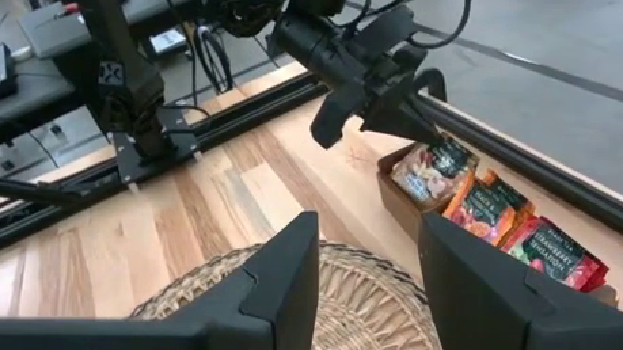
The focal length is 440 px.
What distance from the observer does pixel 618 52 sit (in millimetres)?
2139

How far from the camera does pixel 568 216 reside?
44.6 centimetres

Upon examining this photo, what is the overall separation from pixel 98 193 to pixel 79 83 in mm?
393

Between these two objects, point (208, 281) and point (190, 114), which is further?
point (190, 114)

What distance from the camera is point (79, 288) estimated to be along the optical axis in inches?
21.55

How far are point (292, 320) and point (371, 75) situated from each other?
15.16 inches

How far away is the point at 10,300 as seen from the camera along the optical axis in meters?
0.563

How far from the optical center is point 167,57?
126.02 inches

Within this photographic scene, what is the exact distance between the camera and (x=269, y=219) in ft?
1.829

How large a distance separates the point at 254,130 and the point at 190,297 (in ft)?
1.057

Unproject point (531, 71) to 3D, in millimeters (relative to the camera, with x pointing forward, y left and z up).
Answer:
(2211, -1138, 537)

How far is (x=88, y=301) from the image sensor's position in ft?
1.729

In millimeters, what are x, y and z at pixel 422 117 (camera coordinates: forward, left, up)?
(460, -117, 61)

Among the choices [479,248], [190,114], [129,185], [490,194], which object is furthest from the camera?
[190,114]

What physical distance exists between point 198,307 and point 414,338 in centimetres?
36.0

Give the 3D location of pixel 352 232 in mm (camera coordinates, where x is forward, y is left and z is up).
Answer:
(504, -47, -65)

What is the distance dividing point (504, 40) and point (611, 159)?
3.789ft

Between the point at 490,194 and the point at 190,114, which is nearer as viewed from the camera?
the point at 490,194

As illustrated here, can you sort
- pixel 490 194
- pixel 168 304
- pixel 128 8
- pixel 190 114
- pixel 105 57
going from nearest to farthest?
1. pixel 490 194
2. pixel 168 304
3. pixel 105 57
4. pixel 190 114
5. pixel 128 8

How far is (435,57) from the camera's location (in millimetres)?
2578

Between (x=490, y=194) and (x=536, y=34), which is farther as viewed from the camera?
(x=536, y=34)

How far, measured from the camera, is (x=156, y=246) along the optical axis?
22.45 inches

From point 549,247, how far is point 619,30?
257.1 centimetres
